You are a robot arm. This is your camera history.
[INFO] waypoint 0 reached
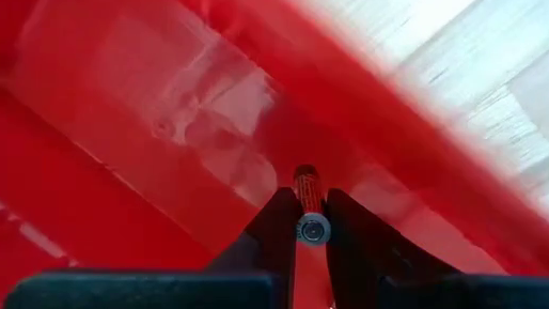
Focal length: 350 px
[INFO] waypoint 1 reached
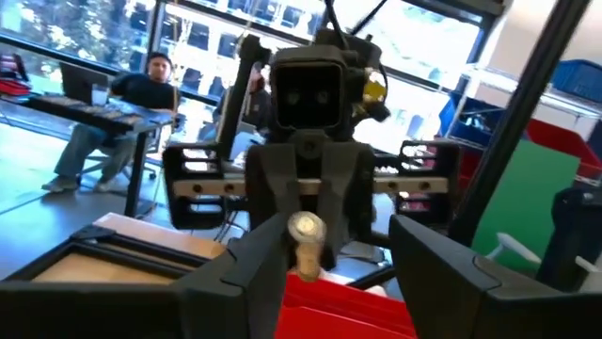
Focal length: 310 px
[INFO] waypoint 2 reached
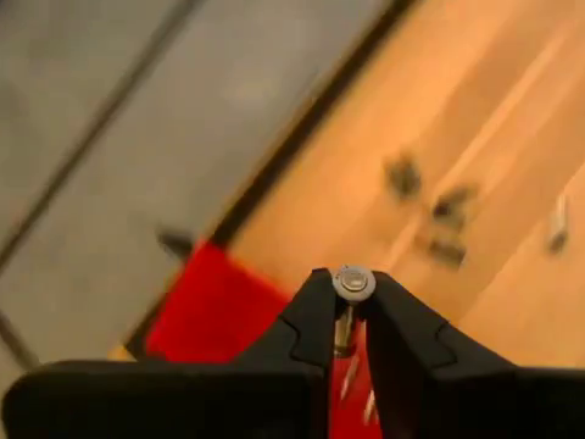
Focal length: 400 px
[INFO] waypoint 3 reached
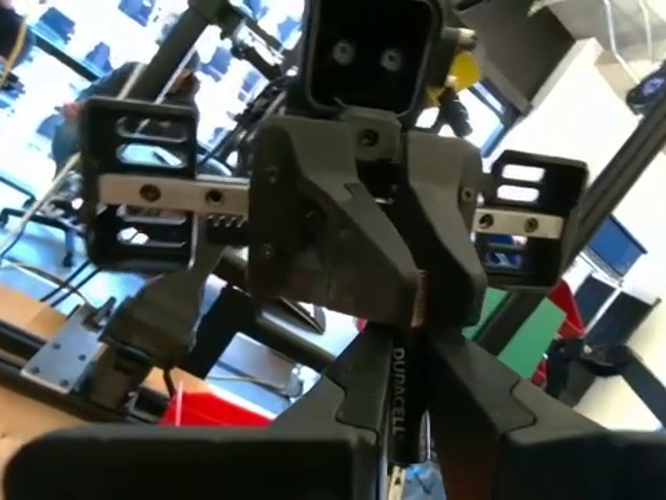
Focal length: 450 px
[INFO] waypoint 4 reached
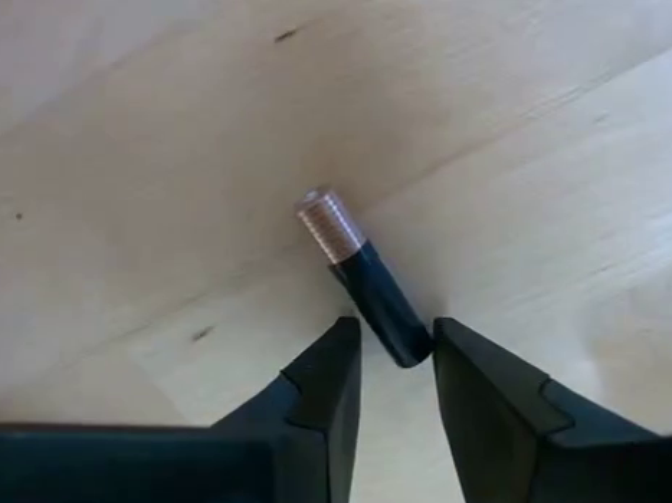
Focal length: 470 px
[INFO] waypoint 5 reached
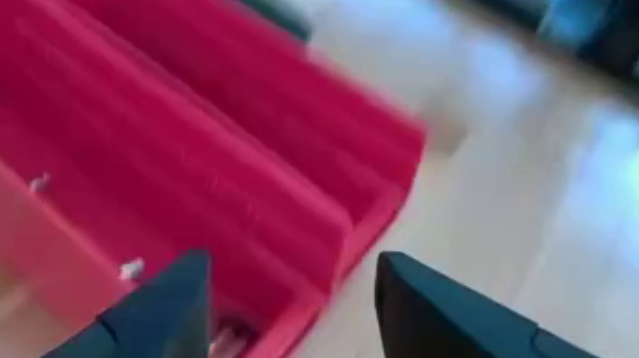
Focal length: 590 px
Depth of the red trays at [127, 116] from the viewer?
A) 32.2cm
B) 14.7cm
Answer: A
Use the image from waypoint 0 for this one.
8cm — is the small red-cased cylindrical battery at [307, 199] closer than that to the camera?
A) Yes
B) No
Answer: B
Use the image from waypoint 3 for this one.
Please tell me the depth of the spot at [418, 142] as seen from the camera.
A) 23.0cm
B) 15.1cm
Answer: B
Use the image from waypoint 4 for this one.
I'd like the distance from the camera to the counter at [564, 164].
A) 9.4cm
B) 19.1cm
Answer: A
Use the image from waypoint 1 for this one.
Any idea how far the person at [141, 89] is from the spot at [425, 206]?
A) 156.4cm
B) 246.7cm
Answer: B
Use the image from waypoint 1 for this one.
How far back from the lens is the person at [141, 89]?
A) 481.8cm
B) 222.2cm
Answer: B
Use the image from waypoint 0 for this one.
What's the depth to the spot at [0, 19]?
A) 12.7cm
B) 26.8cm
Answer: A
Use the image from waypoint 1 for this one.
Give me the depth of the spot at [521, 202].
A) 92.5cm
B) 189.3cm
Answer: B
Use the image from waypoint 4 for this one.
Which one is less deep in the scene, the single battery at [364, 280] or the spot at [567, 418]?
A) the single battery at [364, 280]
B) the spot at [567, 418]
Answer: B
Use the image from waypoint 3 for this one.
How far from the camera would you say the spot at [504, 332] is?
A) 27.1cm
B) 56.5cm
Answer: B
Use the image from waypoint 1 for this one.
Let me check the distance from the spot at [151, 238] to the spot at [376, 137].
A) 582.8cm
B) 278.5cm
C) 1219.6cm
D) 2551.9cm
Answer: B
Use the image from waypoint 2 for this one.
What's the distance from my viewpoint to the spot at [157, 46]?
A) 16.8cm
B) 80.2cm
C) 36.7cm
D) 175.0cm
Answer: D
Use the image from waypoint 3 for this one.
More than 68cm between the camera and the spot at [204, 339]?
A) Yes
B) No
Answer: A
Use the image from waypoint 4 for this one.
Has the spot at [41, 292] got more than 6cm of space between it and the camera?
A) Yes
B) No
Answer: A
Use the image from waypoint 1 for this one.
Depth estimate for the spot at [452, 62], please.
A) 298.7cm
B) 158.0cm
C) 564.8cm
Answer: A
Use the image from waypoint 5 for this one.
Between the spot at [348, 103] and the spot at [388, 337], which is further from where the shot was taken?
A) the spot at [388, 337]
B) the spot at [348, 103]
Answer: B
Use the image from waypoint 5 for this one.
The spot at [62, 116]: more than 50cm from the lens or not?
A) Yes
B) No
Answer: B
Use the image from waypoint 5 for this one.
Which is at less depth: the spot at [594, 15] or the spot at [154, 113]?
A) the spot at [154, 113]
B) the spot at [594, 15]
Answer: A
